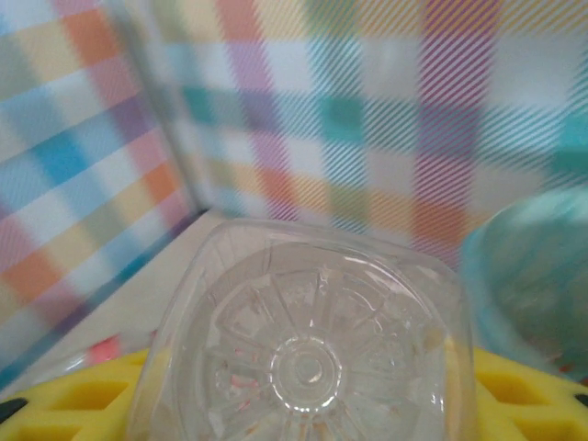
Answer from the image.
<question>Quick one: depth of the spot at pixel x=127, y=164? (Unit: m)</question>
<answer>Maybe 0.839 metres.</answer>
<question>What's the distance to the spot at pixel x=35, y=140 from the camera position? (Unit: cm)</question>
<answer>It's 66.9 centimetres away.</answer>
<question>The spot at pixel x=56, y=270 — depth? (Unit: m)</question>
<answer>The spot at pixel x=56, y=270 sits about 0.761 metres away.</answer>
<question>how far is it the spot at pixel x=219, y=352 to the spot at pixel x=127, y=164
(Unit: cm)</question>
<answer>The distance is about 85.8 centimetres.</answer>
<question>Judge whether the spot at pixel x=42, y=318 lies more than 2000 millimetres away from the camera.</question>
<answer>nope</answer>
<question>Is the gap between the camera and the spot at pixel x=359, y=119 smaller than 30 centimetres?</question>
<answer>nope</answer>
